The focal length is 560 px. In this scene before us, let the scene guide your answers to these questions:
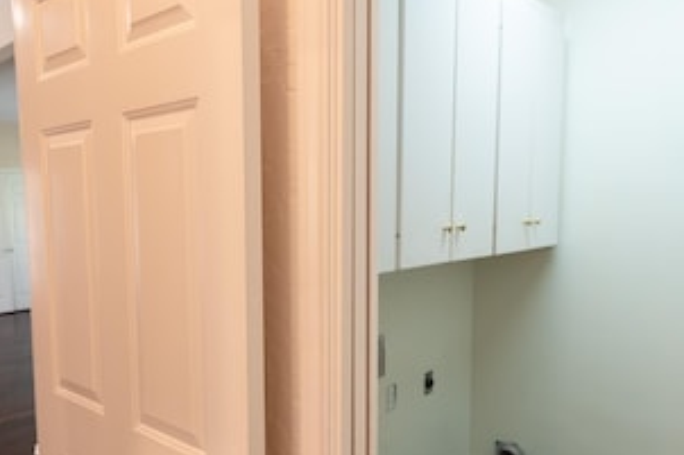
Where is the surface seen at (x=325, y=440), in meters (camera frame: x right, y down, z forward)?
(-0.04, 0.37, 0.97)

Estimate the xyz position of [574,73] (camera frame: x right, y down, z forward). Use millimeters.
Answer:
(991, -666, 2703)

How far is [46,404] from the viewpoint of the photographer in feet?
4.37

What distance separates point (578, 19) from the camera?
2682 mm

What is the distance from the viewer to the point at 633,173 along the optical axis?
259 centimetres

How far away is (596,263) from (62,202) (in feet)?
7.52

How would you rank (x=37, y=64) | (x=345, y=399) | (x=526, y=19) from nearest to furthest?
(x=345, y=399)
(x=37, y=64)
(x=526, y=19)

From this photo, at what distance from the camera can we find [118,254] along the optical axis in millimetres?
1058

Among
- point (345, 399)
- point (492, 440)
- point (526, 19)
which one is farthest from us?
point (492, 440)

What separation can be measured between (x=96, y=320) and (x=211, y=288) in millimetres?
392

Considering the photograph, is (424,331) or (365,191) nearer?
(365,191)

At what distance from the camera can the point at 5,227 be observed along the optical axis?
23.3ft

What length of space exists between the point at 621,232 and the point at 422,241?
1.13 m

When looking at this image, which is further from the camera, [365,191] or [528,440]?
[528,440]

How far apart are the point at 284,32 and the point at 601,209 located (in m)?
2.08

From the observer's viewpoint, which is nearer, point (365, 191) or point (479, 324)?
point (365, 191)

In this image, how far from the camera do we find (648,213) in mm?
2558

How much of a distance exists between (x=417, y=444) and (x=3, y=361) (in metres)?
4.30

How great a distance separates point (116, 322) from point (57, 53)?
0.61m

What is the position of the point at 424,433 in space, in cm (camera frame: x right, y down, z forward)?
(37, 98, 269)

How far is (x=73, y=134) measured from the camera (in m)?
1.16

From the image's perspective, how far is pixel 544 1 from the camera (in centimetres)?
275

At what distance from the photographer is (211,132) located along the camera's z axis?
2.93 feet
